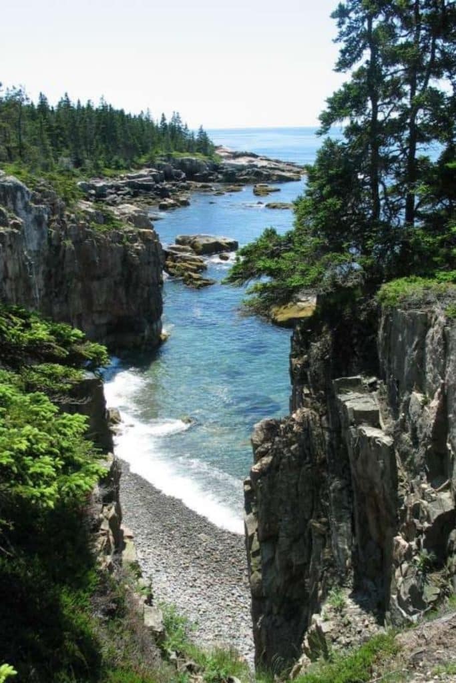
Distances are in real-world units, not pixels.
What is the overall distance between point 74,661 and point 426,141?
21.8 meters

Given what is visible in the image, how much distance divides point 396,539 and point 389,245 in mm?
10950

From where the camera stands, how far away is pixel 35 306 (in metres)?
36.3

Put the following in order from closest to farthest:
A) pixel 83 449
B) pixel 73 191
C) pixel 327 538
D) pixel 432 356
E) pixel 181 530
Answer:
1. pixel 83 449
2. pixel 432 356
3. pixel 327 538
4. pixel 181 530
5. pixel 73 191

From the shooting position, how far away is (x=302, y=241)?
992 inches

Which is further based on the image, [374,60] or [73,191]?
[73,191]

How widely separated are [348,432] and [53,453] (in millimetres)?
10797

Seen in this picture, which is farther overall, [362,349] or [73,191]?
[73,191]

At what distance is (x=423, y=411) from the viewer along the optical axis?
16.4m

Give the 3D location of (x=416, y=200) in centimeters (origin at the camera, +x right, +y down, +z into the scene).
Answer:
(894, -670, 2872)

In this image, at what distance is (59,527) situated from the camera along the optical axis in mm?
14891

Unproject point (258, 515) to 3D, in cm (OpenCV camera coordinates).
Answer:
(108, 628, 2184)

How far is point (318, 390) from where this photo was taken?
22.8m

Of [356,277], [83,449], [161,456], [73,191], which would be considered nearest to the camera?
[83,449]

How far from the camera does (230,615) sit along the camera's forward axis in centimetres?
2381

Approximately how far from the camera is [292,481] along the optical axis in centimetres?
2134

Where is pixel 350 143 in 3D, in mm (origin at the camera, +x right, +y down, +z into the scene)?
(5111, -8236, 25172)

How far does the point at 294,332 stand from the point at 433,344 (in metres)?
9.89

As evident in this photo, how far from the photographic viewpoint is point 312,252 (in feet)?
79.6

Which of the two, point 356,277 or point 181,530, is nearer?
point 356,277

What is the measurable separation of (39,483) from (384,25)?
74.2ft

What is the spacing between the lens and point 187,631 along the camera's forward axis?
73.5 ft

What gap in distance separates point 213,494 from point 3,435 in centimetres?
2287
